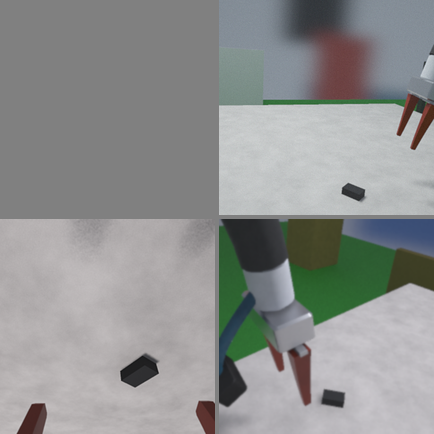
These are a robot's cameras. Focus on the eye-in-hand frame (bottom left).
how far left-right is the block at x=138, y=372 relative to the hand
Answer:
40 mm to the right
